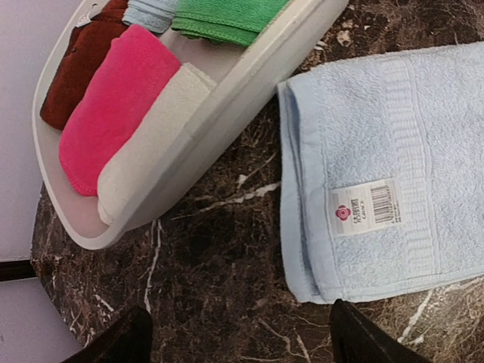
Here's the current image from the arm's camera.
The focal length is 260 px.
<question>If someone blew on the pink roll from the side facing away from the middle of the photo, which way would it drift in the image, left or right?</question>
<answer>Right</answer>
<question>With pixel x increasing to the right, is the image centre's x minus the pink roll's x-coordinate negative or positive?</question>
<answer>Positive</answer>
